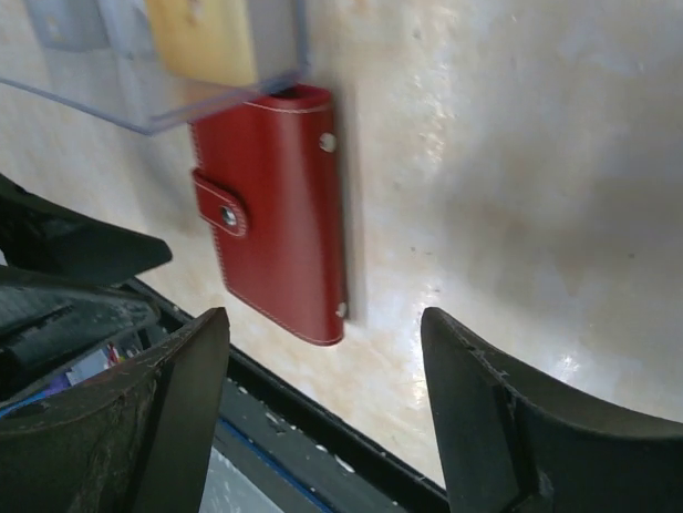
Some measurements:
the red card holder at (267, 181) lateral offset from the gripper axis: left 0.9 inches
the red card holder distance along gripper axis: 2.1 inches
